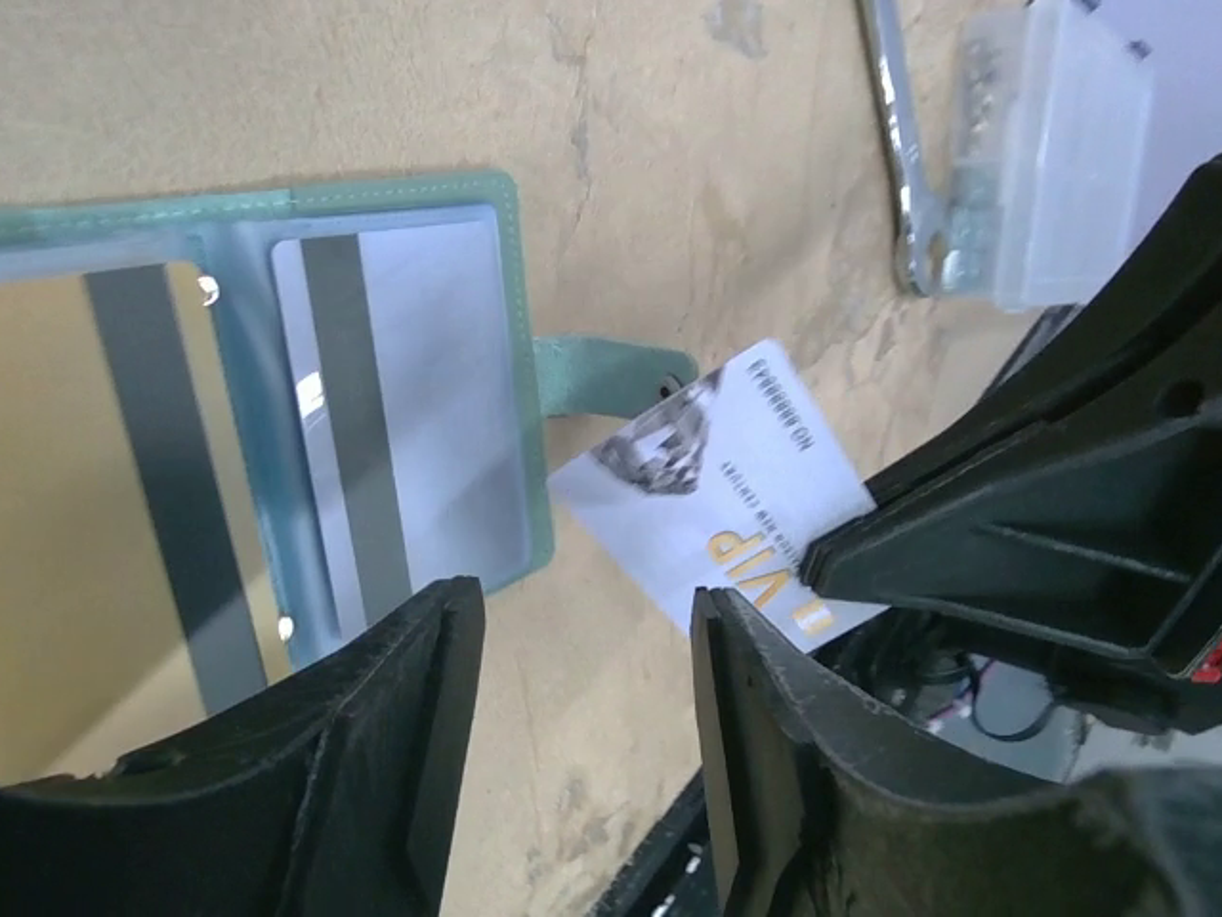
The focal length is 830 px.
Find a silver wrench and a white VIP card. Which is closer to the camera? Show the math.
Silver wrench: pixel (917, 205), depth ≈ 36.4 cm
White VIP card: pixel (703, 495), depth ≈ 17.5 cm
Comparison: 17.5 < 36.4
Answer: white VIP card
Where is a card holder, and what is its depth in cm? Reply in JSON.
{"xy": [174, 409], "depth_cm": 13.9}
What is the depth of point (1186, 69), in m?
0.514
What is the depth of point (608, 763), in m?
0.280
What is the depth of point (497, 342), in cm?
19.9
